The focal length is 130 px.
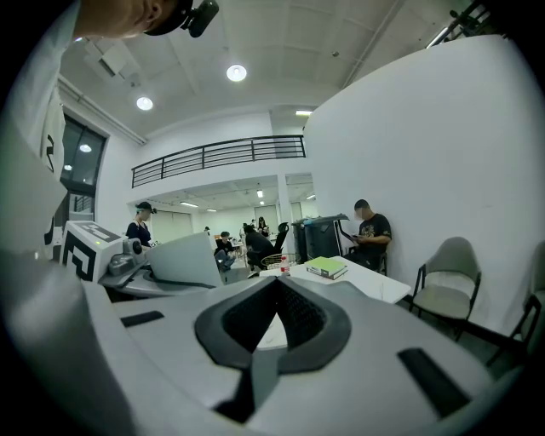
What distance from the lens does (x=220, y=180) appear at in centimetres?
333.7

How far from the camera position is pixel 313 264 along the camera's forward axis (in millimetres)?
828

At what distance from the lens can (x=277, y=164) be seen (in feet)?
11.40

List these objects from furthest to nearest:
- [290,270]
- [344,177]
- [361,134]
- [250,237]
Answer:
[250,237] > [344,177] > [361,134] > [290,270]

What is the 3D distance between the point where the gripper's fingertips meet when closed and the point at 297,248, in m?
2.71

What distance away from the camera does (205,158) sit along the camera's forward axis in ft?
11.46

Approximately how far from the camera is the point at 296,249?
2.76 metres

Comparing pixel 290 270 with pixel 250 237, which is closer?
pixel 290 270

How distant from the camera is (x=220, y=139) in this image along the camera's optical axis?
11.933 ft

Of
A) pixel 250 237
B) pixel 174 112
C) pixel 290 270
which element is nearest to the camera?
pixel 290 270

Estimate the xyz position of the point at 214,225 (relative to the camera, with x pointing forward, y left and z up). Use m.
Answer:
(6.091, 3.090, -0.522)

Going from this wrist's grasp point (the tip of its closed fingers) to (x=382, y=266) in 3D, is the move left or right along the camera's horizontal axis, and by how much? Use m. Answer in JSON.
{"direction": "right", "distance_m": 1.258}

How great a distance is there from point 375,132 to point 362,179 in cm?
65.5

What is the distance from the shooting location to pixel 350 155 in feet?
5.74

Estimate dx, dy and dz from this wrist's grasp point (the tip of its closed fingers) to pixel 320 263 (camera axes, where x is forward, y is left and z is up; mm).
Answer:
(715, -316, -281)

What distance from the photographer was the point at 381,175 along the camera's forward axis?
4.116 feet

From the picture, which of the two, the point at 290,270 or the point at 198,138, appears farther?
the point at 198,138

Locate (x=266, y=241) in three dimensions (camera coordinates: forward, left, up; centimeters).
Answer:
(235.4, 17.5, -49.5)

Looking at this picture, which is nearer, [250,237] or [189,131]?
[250,237]

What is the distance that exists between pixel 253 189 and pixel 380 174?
13.854 ft

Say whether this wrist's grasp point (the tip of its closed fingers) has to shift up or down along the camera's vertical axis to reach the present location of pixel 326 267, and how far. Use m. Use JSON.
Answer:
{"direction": "down", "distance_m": 0.277}

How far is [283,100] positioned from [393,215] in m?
4.75

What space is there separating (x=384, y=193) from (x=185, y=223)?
26.844 feet

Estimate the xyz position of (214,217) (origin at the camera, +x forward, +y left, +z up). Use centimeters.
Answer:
(613.3, 310.6, -13.6)

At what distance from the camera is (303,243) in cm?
256.6

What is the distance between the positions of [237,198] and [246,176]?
2371mm

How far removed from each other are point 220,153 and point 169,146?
220.0cm
